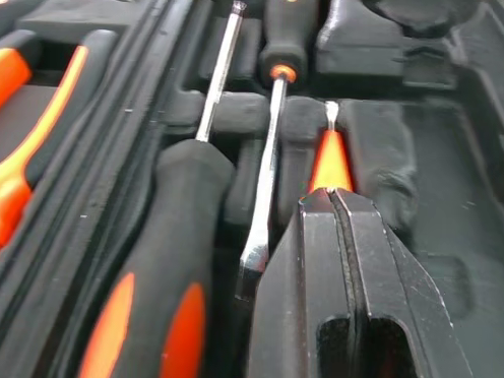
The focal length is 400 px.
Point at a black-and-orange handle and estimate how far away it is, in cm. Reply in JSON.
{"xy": [140, 366], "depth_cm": 8.1}
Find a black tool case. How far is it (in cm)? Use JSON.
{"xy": [454, 218], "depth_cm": 12.9}
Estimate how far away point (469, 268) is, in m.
0.118
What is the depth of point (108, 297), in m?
0.095
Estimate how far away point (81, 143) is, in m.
0.118
